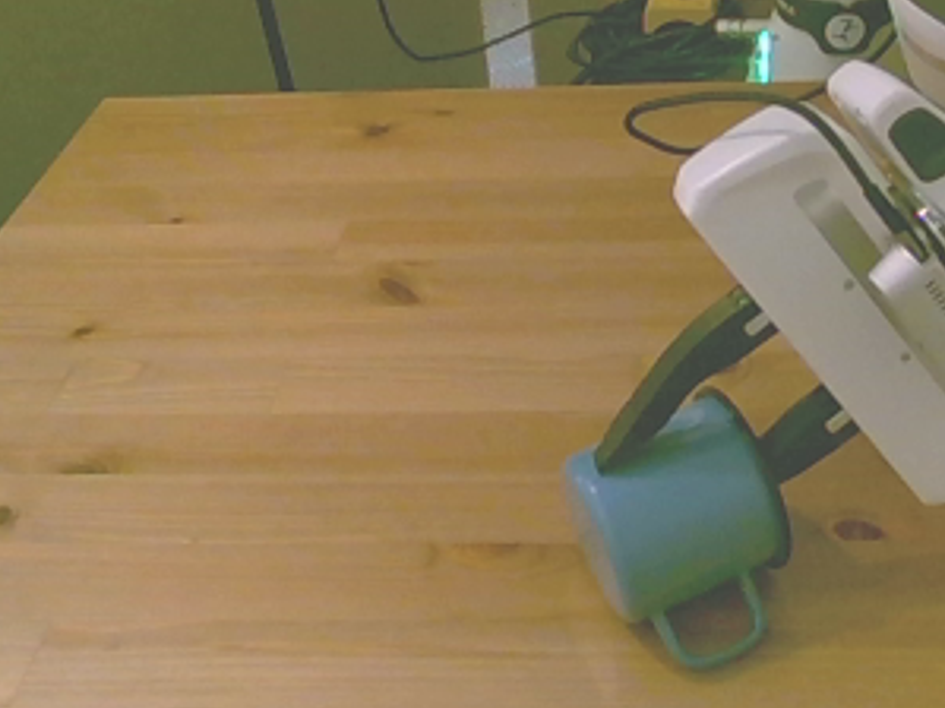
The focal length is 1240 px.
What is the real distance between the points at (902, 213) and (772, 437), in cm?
12.0
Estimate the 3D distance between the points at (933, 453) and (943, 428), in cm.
1.3
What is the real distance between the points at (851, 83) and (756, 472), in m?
0.176
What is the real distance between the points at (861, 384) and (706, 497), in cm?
8.5
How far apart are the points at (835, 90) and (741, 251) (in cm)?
7.8
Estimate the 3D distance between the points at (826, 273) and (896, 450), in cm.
9.2
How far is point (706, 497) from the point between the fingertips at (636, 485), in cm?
3.1
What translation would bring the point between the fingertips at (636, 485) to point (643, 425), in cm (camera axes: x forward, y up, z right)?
-2.0, 3.1, 0.3
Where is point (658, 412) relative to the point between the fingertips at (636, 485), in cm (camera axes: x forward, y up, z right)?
-2.0, 3.6, 1.0
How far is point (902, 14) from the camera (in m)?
0.552
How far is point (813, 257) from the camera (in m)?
0.517
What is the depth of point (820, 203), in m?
0.514
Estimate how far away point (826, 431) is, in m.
0.548
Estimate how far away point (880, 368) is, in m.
0.536
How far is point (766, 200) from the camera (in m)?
0.506
